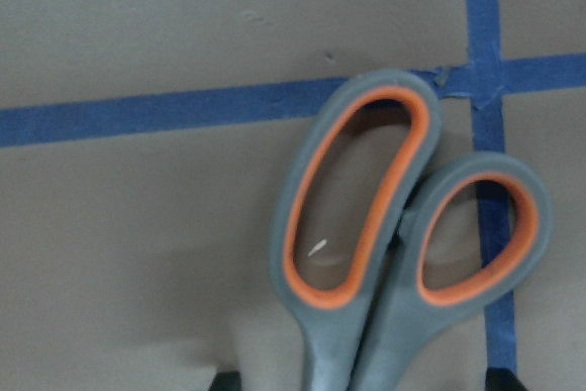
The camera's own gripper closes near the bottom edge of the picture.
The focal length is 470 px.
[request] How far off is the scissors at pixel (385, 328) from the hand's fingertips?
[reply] 3.0 cm
